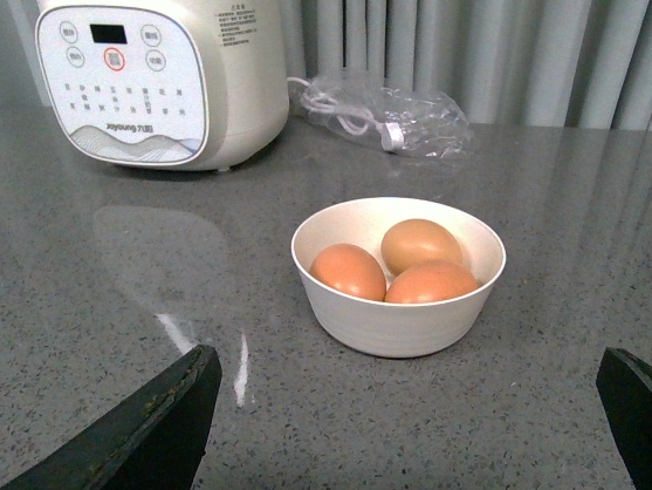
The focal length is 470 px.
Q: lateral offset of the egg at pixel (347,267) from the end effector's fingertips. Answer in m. left 0.017m
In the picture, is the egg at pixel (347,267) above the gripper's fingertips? yes
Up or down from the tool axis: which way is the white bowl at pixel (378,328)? down
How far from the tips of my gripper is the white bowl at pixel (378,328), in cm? 12.9cm
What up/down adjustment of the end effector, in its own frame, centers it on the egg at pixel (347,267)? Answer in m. down 0.061m
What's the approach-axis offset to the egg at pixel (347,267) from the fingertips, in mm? 138mm
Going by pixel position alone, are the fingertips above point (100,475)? yes
